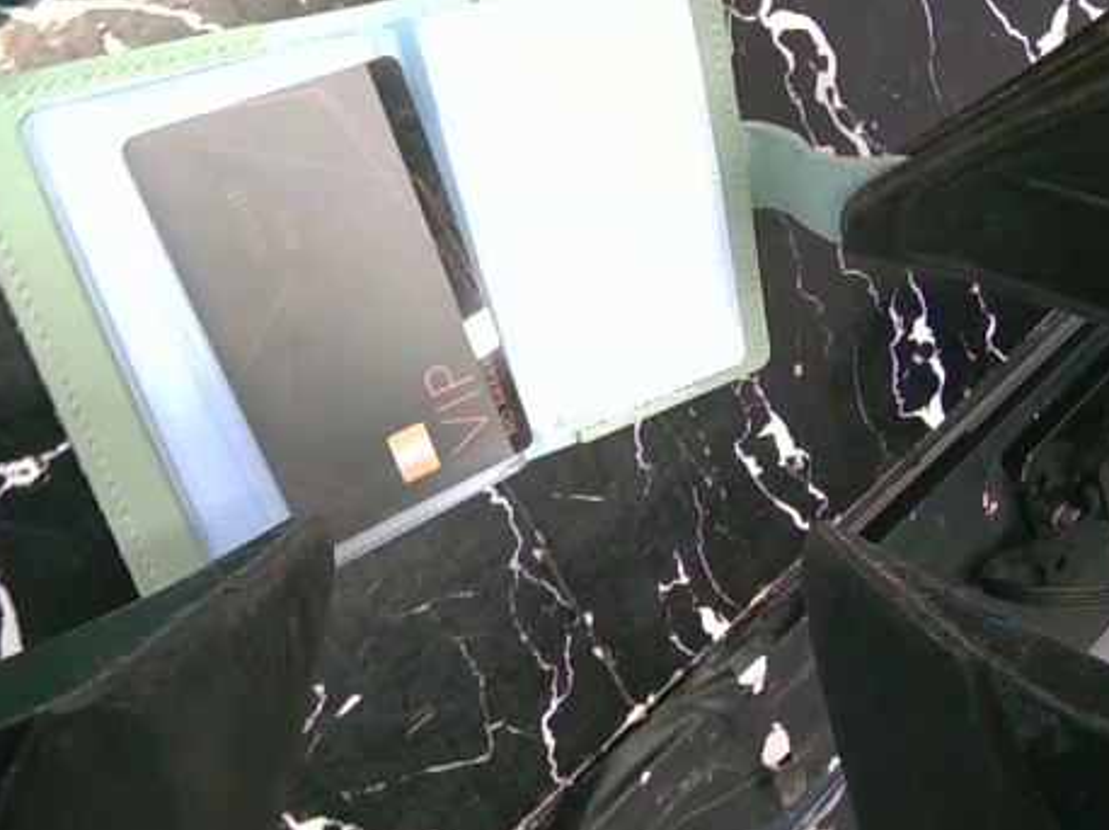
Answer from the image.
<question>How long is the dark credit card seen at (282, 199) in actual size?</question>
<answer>About 85 mm, I think.</answer>
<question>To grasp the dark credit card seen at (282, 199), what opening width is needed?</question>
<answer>My estimate is 48 mm.</answer>
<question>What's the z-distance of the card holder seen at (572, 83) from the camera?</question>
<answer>It's 200 mm away.</answer>
